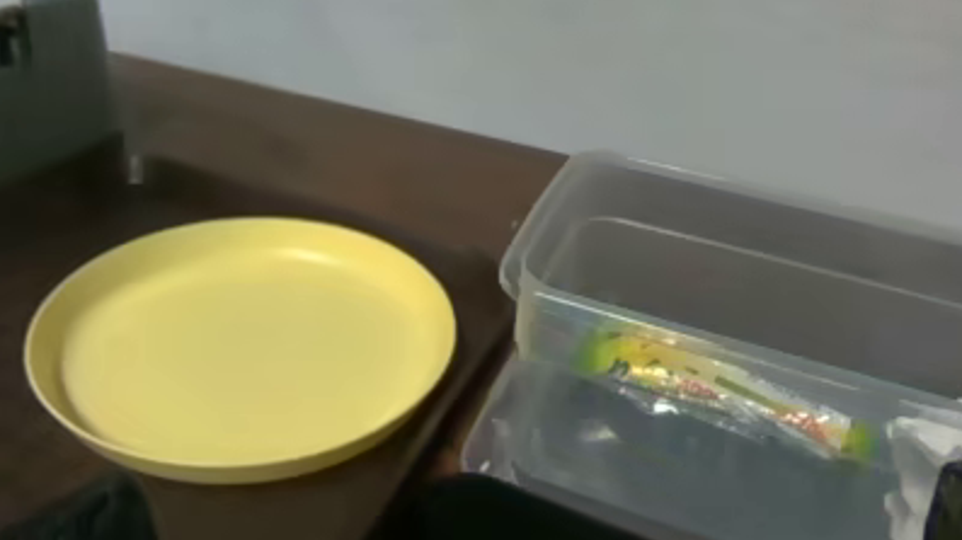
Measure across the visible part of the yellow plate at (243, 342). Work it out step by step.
Physical span ~ 18.1 cm
Edge pixels: (28, 367), (453, 334)
Span in the image = sqrt((453 - 28)**2 + (367 - 334)**2) = 426 px
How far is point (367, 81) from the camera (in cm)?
65.7
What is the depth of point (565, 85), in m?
0.612
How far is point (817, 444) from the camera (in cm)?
33.7
